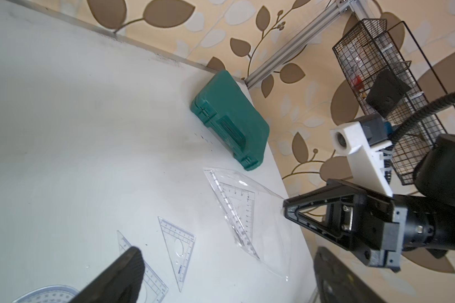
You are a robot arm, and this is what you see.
Along where the gripper points, the separation between its tips and the green case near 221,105 is 0.41 metres.
Horizontally, the green case is offset from the gripper to the left.
The arm's lateral step to align the jaws with the ruler near 180,240 is 0.09 metres left.
